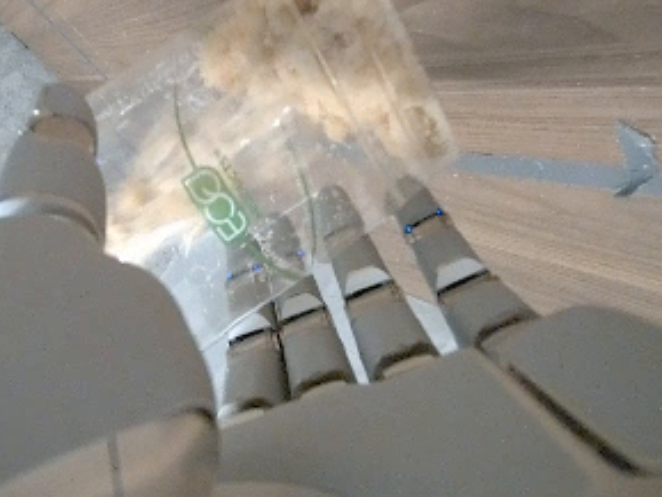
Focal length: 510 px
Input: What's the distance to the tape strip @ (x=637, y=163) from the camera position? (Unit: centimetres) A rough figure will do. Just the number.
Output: 26
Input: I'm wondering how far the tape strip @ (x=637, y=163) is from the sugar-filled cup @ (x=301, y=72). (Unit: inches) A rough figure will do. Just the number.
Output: 8
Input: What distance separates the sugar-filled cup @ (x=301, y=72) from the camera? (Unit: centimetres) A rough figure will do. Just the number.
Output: 13
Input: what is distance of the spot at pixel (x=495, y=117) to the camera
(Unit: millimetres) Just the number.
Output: 290
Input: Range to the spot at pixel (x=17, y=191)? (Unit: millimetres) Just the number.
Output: 68
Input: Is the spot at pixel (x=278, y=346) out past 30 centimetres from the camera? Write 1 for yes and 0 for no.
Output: 0
